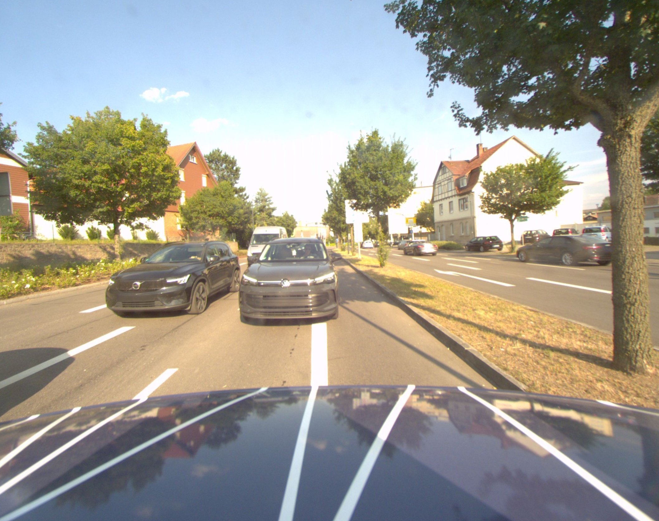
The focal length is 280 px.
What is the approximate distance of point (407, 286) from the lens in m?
9.05

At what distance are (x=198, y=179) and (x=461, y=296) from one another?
121 feet

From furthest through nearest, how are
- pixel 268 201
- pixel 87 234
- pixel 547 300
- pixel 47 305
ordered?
1. pixel 268 201
2. pixel 87 234
3. pixel 47 305
4. pixel 547 300

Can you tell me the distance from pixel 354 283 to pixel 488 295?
442cm

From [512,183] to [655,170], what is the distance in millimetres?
8388

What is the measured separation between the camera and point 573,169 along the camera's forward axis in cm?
1997

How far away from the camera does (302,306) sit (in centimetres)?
489

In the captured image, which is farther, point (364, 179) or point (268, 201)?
point (268, 201)

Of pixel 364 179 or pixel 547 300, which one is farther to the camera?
pixel 364 179

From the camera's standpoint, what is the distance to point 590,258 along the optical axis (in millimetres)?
12660

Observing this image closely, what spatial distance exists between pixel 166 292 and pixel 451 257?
2136 cm

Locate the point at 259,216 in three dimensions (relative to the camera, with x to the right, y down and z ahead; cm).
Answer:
(-1245, -784, 4972)

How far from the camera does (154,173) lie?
547 inches

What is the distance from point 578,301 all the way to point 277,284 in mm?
7299

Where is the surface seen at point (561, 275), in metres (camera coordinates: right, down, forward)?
(8.96, 0.55, 11.57)

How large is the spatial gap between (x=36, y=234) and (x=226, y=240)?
23981 millimetres

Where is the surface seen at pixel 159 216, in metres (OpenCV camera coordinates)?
(-11.06, -2.86, 17.81)

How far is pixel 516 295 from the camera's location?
803 cm

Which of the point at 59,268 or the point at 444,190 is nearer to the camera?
the point at 59,268

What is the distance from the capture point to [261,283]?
16.1ft

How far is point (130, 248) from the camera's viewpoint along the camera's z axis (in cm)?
2363

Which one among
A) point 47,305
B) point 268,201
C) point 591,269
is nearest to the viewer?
point 47,305

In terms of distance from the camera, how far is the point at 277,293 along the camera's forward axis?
4.74m
